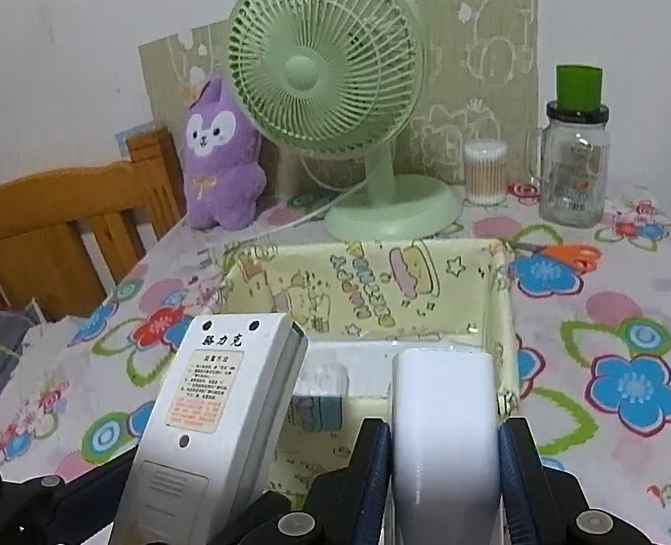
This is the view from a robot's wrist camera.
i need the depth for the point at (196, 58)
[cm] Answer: I'd say 65.6 cm.
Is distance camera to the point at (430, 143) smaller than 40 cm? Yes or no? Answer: No.
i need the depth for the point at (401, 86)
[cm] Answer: Maybe 41.9 cm.
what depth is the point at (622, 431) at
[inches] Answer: Depth: 10.4 in.
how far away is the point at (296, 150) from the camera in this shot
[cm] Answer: The point at (296, 150) sits about 50.9 cm away.
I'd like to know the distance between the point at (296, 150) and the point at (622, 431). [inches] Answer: It comes to 16.3 in.
